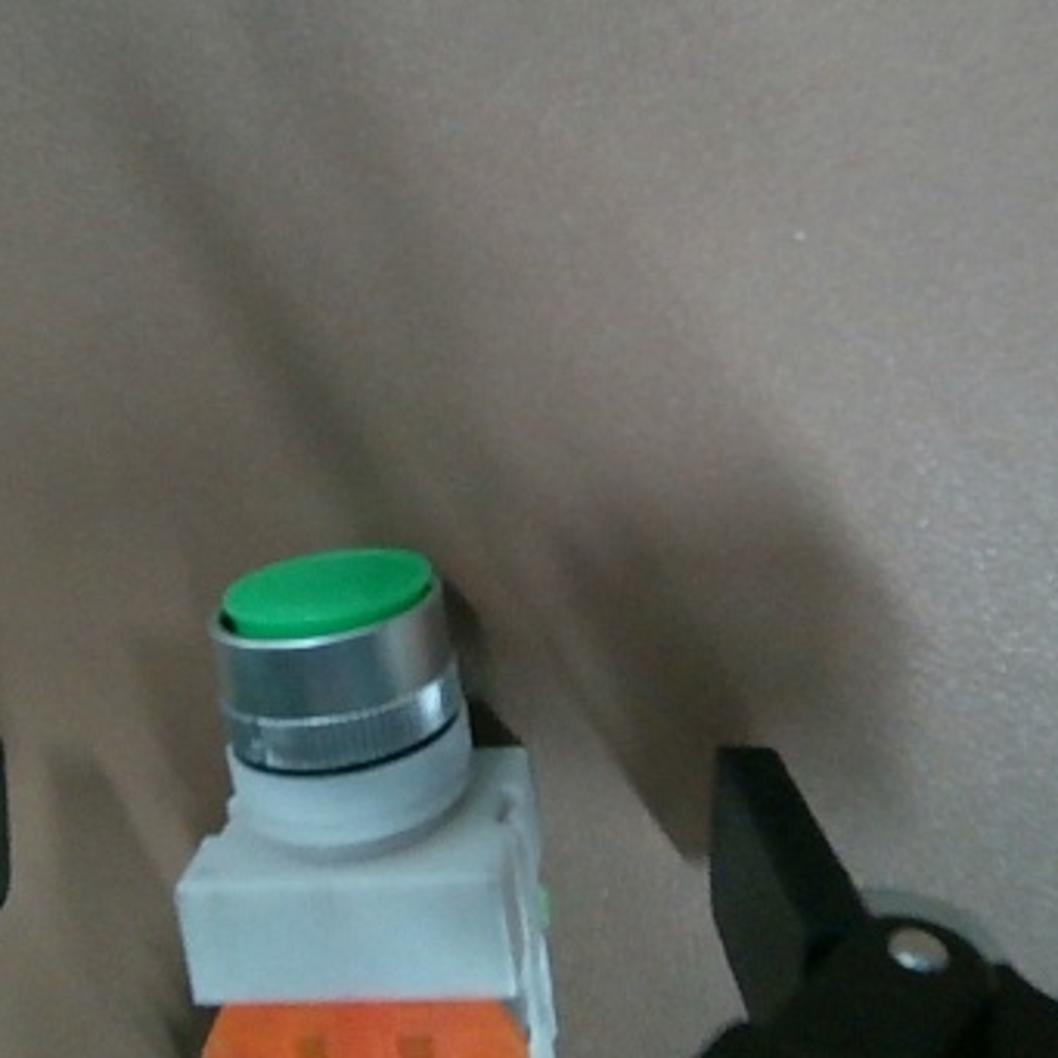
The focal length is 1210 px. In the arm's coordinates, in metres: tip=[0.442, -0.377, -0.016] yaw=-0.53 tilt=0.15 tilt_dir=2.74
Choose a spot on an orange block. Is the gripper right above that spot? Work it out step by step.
Orange block: pixel (265, 1047)
Where the gripper would land: (362, 818)
Gap right in the picture ≈ -0.004 m
Gap up in the picture ≈ -0.009 m
Picture right, in the arm's axes = (cos(yaw), sin(yaw)) = (cos(-0.53), sin(-0.53)) = (0.863, -0.506)
Picture up, in the arm's axes = (-sin(yaw), cos(yaw)) = (0.506, 0.863)
Move = gap right · picture right + gap up · picture up = -0.004 · (0.863, -0.506) + (-0.009) · (0.506, 0.863) = (-0.008, -0.006) m
Goal = tip + move = (0.442, -0.377) + (-0.008, -0.006) = (0.434, -0.383) m
Length of the move = √((-0.008)² + (-0.006)²) = 0.010 m
Lined up (within 0.02 m)? 0.010 < 0.02, so yes
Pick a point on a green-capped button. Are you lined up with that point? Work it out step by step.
Green-capped button: pixel (314, 597)
Where the gripper would land: (362, 818)
Gap right in the picture ≈ 0.001 m
Gap up in the picture ≈ 0.039 m
Picture right, in the arm's axes = (cos(yaw), sin(yaw)) = (cos(-0.53), sin(-0.53)) = (0.863, -0.506)
Picture up, in the arm's axes = (-sin(yaw), cos(yaw)) = (0.506, 0.863)
Move = gap right · picture right + gap up · picture up = 0.001 · (0.863, -0.506) + 0.039 · (0.506, 0.863) = (0.021, 0.033) m
Goal = tip + move = (0.442, -0.377) + (0.021, 0.033) = (0.463, -0.344) m
Length of the move = √(0.021² + 0.033²) = 0.039 m
Lined up (within 0.02 m)? 0.039 ≥ 0.02, so no
